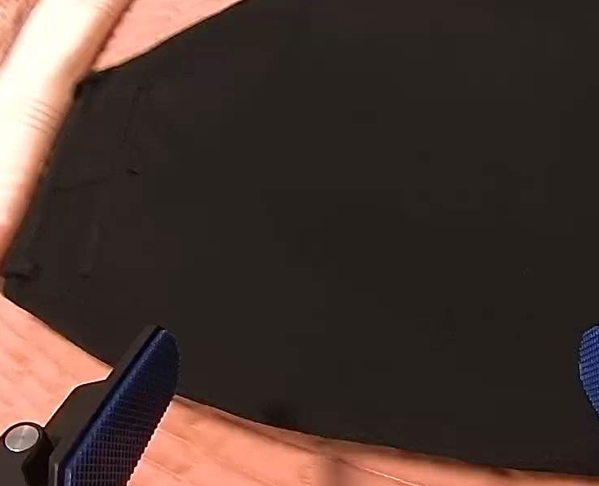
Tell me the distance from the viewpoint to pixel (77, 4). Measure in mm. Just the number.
467
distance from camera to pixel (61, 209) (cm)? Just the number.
35.0
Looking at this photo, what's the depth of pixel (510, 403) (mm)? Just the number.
136
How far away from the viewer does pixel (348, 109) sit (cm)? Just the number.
22.2
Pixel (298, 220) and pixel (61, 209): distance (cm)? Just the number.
22.6
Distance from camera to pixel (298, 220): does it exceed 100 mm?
yes
